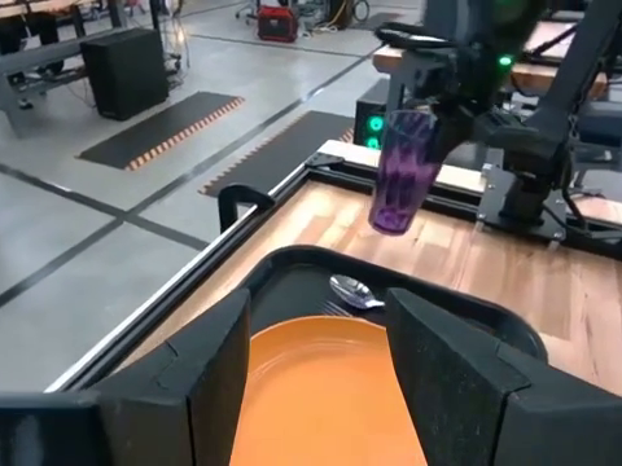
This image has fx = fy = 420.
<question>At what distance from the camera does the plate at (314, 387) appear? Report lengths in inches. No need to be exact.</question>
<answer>17 in</answer>
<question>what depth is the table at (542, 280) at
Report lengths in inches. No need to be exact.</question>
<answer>24 in</answer>
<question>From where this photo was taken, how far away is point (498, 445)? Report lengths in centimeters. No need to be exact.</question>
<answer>6 cm</answer>
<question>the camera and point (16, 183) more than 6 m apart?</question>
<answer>no</answer>
